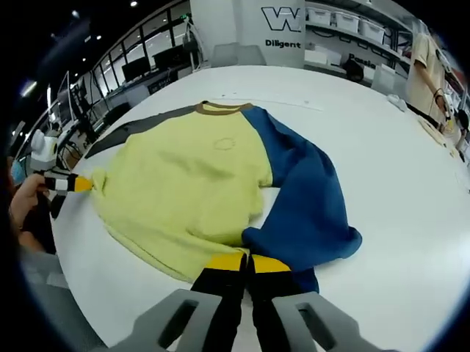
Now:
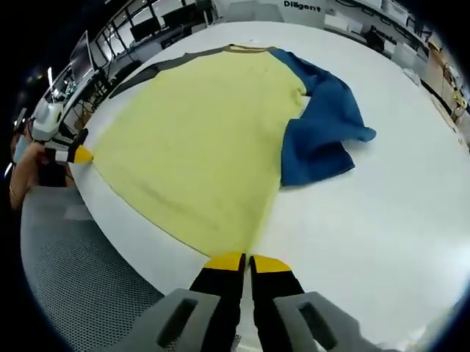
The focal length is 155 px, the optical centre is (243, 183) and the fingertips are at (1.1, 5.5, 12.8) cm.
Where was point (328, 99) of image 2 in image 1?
[304, 190]
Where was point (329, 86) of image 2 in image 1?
[307, 168]
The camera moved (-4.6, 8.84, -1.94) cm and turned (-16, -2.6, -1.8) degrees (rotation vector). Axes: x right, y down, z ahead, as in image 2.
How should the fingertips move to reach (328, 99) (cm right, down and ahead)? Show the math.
In image 1: (304, 190)
Lens distortion: too large to triangulate
Depth ~ 16.6 cm
Right of the camera ~ 11.6 cm
Down from the camera ~ -11.6 cm
From the fingertips = (right, down, depth) - fingertips = (11.6, -11.6, 16.6) - (1.1, 5.5, 12.8) = (10.5, -17.1, 3.8) cm
Between the fingers? no
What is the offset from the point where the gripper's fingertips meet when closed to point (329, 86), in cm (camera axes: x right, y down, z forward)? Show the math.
In image 1: (307, 168)
Lens distortion: too large to triangulate
Depth ~ 16.9 cm
Right of the camera ~ 12.6 cm
Down from the camera ~ -14.4 cm
From the fingertips = (right, down, depth) - fingertips = (12.6, -14.4, 16.9) - (1.1, 5.5, 12.8) = (11.5, -19.9, 4.1) cm
Between the fingers? no
